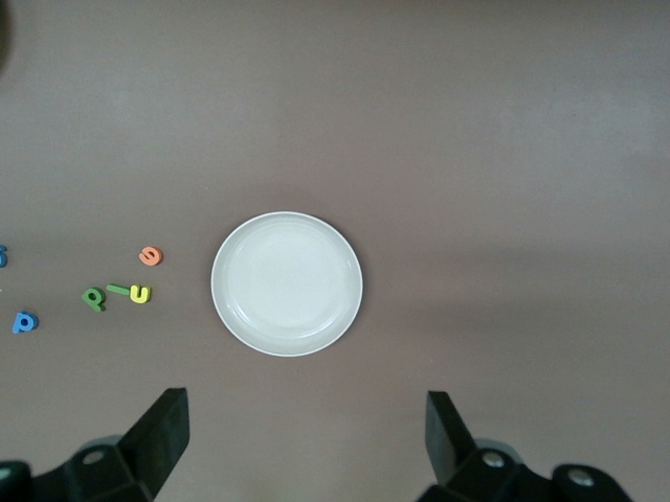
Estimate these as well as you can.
Tell me how wide the plate is. Measure in cm. Just the number.
20

